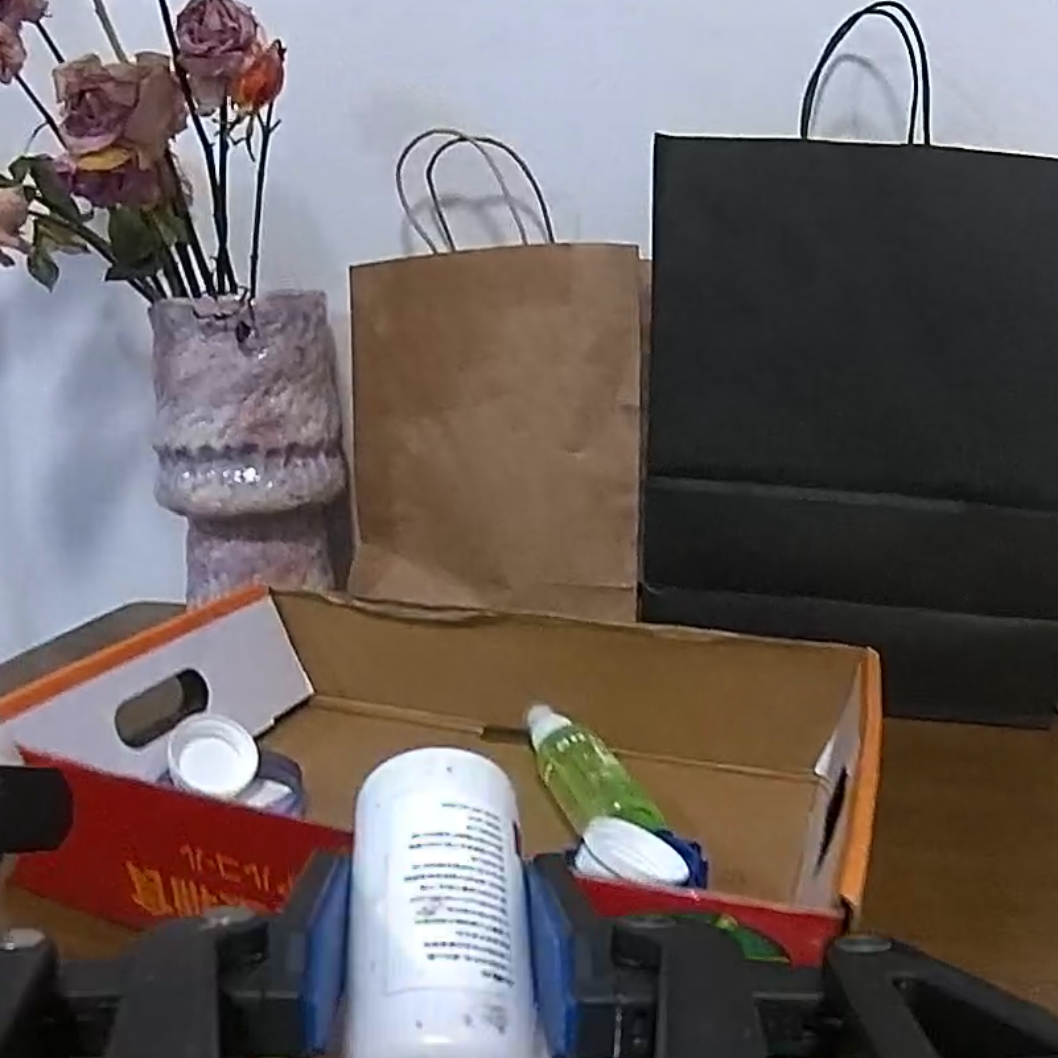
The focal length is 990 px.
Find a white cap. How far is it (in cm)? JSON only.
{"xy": [211, 753], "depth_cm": 44.5}
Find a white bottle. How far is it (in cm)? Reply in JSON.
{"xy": [439, 956], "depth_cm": 11.3}
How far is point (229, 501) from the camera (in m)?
0.629
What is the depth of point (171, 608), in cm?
77.1
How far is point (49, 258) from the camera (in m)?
0.589
